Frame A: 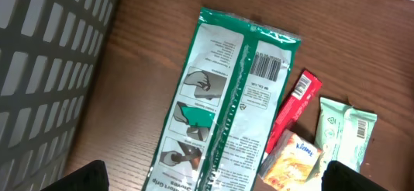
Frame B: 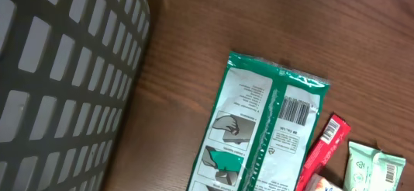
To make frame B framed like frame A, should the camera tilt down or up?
down
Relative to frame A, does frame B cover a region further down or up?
up
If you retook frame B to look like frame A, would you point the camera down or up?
down
